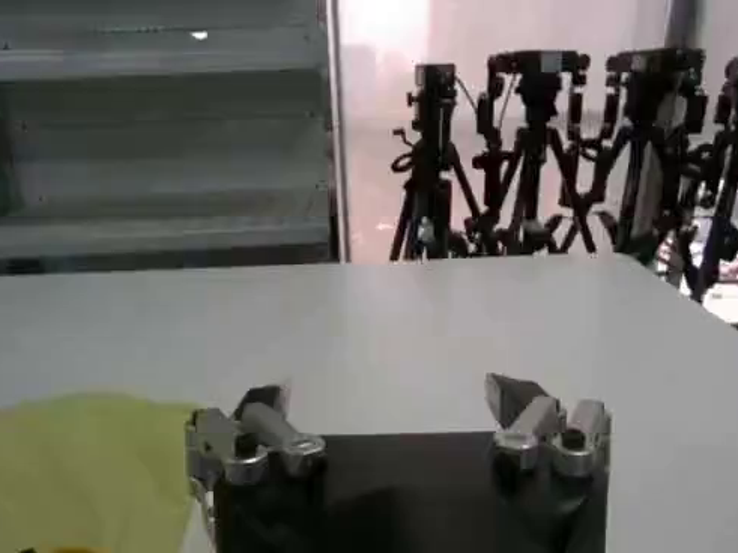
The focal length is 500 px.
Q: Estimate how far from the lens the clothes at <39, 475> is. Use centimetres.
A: 33.9cm.
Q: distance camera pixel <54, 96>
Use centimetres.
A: 135.0cm.
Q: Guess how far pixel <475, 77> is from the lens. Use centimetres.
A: 154.3cm.
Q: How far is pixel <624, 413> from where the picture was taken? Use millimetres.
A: 372mm.
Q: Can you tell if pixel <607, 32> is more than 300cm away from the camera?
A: Nope.
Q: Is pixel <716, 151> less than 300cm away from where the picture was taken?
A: Yep.
